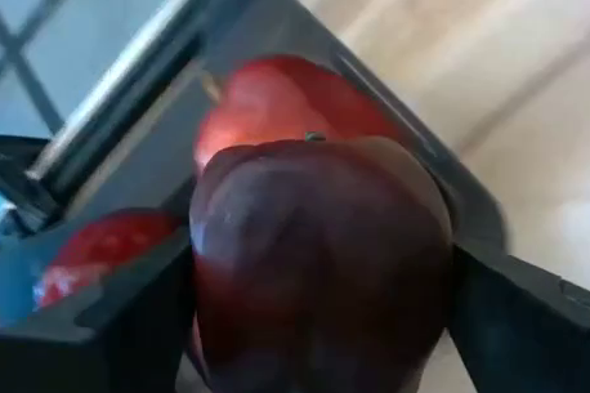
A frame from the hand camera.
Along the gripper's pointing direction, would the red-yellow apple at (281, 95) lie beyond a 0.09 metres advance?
no
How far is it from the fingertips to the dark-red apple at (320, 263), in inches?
roughly 1.1 inches
